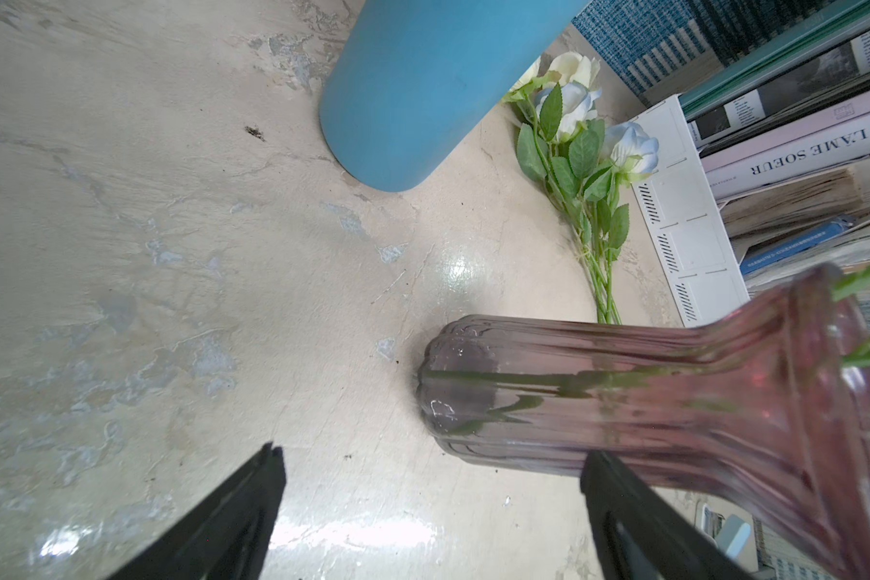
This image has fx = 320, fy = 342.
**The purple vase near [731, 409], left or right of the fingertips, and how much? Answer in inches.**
I'd say 3.7 in to the right.

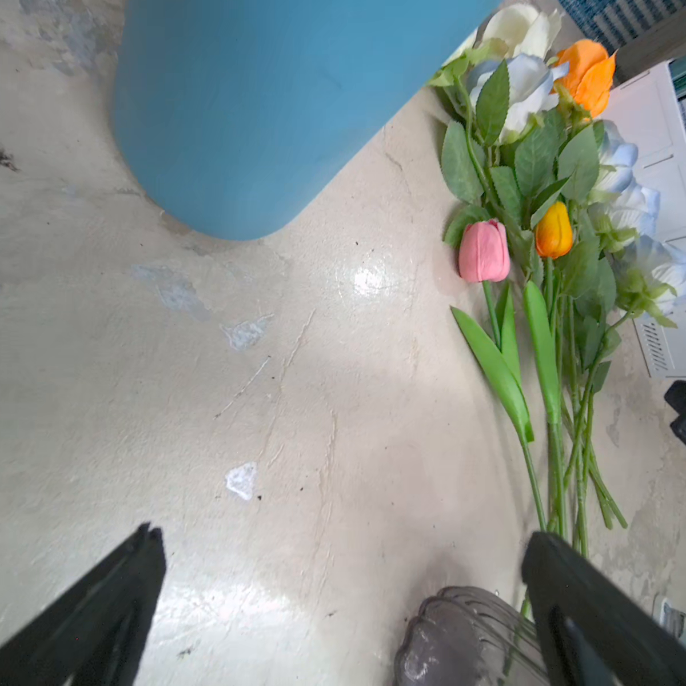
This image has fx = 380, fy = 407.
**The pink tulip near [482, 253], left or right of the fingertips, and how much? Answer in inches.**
I'd say 3.8 in to the right.

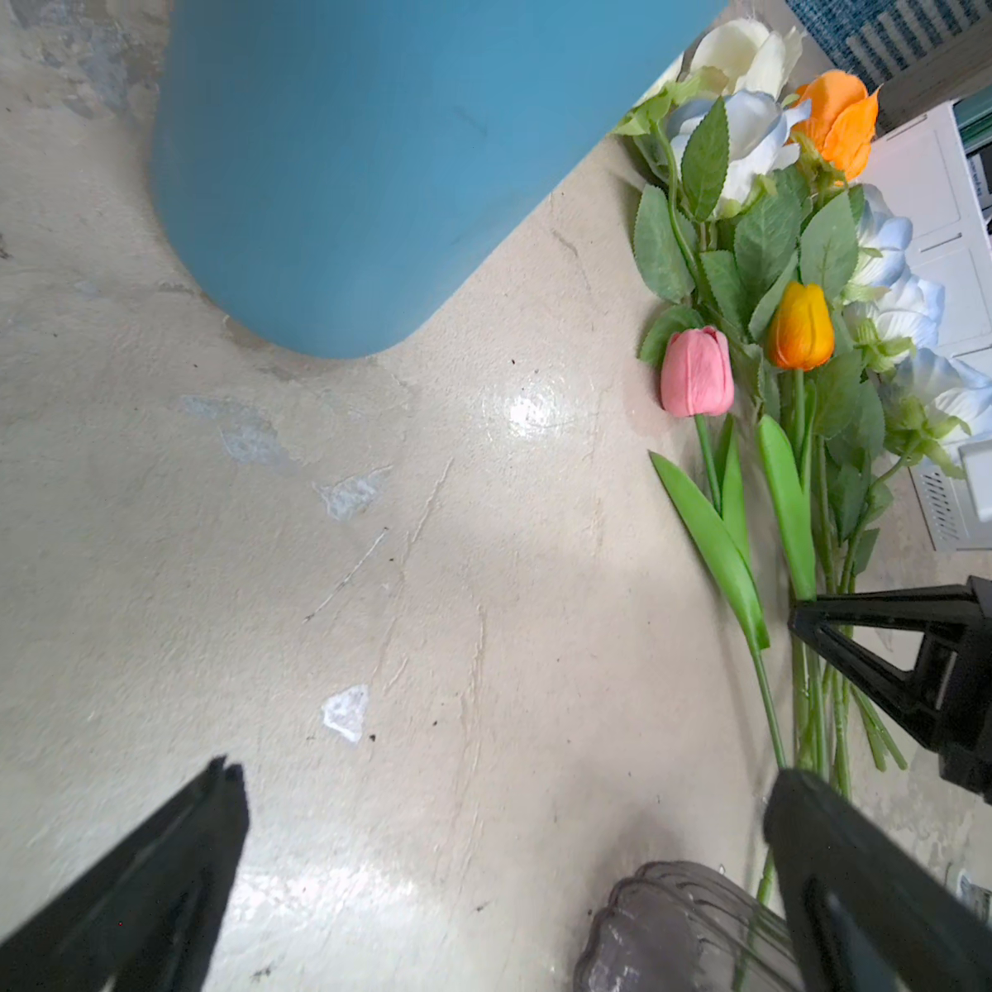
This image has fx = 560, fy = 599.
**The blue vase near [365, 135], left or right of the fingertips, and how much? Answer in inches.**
I'd say 1.1 in to the left.

